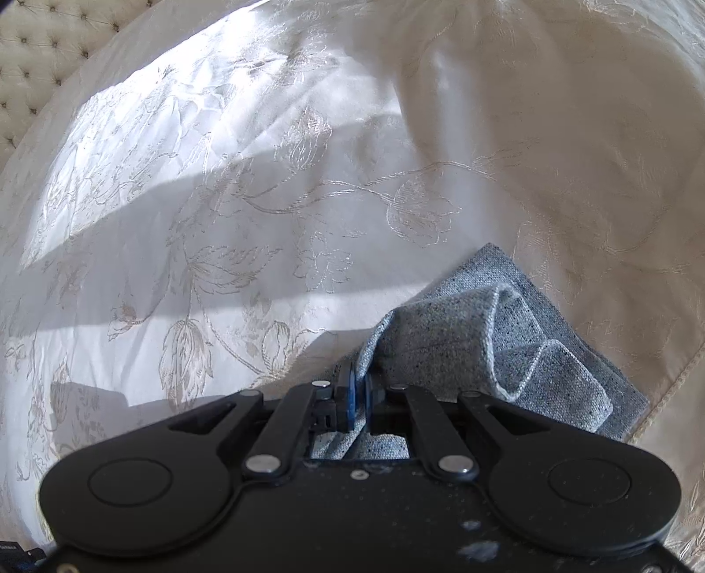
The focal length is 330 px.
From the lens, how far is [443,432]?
6.9 cm

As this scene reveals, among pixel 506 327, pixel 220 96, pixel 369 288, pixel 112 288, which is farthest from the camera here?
pixel 220 96

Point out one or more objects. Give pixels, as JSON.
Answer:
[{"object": "pants", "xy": [507, 353]}]

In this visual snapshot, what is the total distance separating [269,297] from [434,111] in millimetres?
174

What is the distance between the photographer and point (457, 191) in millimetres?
196

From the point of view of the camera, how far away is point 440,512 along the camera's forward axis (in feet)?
0.144

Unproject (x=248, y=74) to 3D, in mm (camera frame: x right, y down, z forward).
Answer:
(-136, -262, 316)

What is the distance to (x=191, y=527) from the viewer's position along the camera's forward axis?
0.036 metres

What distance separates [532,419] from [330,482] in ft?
0.170

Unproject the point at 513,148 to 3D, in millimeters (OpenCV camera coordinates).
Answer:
(102, -96, 188)

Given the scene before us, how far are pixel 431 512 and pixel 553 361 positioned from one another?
117 mm

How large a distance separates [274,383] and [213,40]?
0.625m

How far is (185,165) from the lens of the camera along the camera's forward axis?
27.2 centimetres

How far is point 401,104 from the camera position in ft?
0.736

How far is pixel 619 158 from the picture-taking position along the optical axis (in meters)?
0.145

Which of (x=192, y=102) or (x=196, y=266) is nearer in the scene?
(x=196, y=266)

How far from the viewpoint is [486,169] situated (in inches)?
7.65

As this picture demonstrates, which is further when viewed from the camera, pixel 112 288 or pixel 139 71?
pixel 139 71
